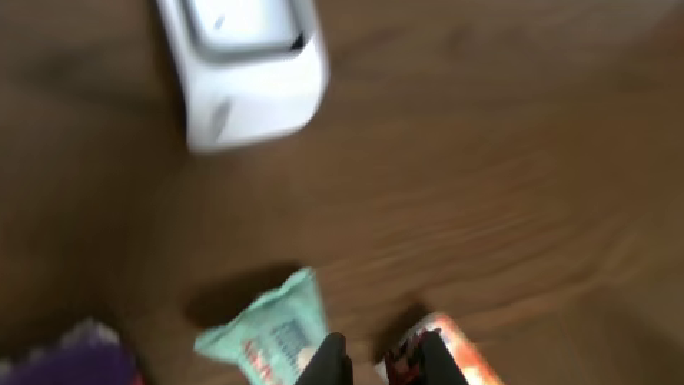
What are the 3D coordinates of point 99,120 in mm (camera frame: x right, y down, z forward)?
(-150, -44, 299)

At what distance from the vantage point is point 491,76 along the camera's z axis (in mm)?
458

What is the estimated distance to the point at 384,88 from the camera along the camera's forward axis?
1.305 feet

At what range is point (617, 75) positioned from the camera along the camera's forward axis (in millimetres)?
552

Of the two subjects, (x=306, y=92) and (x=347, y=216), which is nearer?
(x=306, y=92)

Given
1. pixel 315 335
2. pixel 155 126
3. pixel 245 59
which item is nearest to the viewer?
pixel 315 335

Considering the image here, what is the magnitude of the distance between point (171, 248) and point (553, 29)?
48.9 cm

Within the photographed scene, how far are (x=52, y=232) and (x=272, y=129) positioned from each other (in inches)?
5.55

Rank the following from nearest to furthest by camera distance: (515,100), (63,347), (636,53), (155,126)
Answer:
1. (63,347)
2. (155,126)
3. (515,100)
4. (636,53)

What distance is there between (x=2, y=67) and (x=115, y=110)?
0.065m

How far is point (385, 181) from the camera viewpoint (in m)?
0.360

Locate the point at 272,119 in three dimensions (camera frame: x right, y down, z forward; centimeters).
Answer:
(-4.5, -4.8, 31.0)

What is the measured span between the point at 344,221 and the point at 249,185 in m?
0.070

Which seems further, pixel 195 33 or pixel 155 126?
pixel 155 126

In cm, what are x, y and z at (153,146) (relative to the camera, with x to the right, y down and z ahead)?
(-11.9, -2.9, 30.5)

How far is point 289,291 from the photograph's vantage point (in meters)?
0.269

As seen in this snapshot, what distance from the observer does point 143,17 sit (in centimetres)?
34.0

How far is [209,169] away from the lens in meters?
0.312

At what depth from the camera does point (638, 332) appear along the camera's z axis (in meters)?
0.395

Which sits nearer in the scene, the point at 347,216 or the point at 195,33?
the point at 195,33

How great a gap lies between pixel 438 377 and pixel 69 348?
18.9cm

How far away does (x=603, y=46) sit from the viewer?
56.5cm

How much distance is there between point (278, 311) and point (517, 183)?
0.852ft
